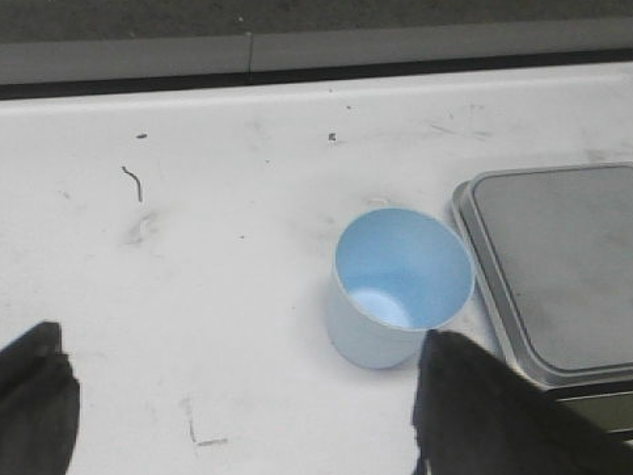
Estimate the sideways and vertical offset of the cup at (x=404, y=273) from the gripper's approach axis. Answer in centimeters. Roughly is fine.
10 centimeters right / 10 centimeters down.
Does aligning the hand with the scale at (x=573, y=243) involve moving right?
Yes.
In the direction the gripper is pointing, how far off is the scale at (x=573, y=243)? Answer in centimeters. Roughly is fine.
28 centimeters.
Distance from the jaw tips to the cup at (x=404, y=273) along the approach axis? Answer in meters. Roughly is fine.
0.27 meters.
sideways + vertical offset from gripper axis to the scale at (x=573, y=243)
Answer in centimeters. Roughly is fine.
20 centimeters right / 8 centimeters down.
